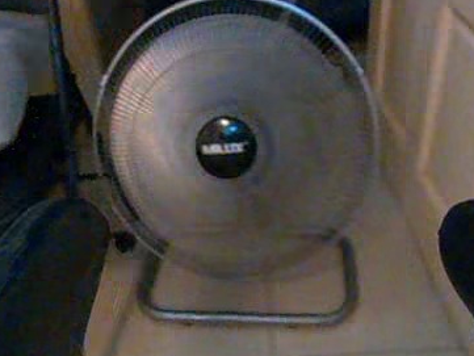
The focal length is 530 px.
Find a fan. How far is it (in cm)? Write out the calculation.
Location: (234, 129)
Endpoints: (96, 154), (375, 161)
Span in the image = √((375 − 96)² + (161 − 154)²) = 279 px
True span ≈ 42.8 cm
Depth = focal length × true span / span in the image = 530 × 42.8 / 279 = 81.3 cm
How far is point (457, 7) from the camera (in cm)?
75.6
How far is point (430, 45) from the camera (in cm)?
86.8
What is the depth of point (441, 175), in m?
0.877
